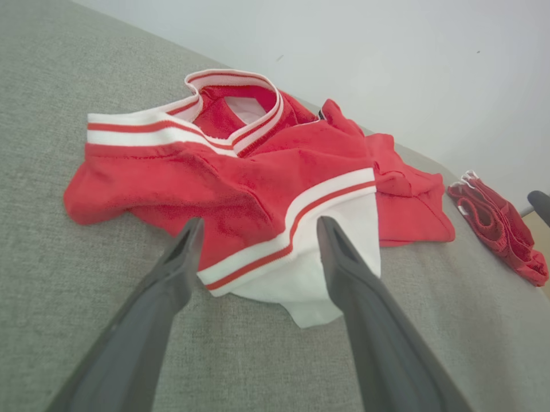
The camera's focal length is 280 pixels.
(1) In the actual world, the spot at pixel (x=326, y=81) is how far from the spot at pixel (x=459, y=134) (inches)?
Solution: Around 17.8 inches, point to point.
(2) Can you tell how far the spot at pixel (x=326, y=81) is from the camera (inches)?
Solution: The spot at pixel (x=326, y=81) sits about 23.4 inches away.
(3) Depth reading at the spot at pixel (x=82, y=201) (inches)?
Solution: It's roughly 5.1 inches from the lens.
